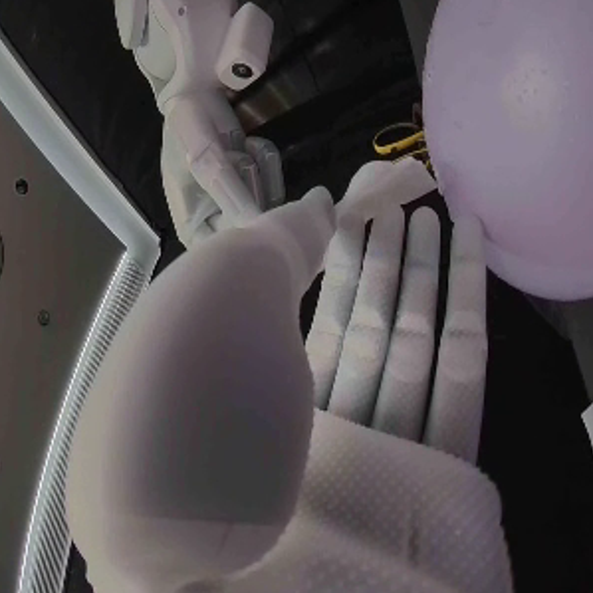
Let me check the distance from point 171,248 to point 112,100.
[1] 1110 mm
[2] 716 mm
2
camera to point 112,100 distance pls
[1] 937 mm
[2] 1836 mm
1
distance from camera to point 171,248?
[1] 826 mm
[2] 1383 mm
2
